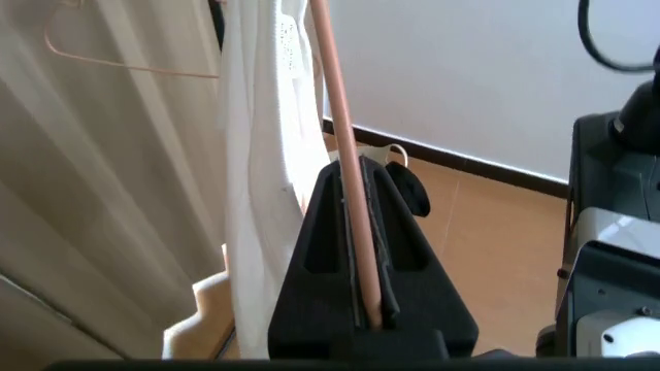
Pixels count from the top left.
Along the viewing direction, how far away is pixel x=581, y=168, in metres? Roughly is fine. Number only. 0.4
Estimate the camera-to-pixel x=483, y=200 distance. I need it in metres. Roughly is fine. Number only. 1.5
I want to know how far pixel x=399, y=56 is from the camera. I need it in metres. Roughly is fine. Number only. 1.4
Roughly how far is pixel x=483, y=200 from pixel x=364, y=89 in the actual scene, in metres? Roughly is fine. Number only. 0.8
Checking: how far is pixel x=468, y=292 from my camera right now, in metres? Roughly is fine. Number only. 1.2
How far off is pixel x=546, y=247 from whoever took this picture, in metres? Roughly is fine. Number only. 1.4
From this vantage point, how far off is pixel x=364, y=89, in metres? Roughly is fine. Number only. 1.5
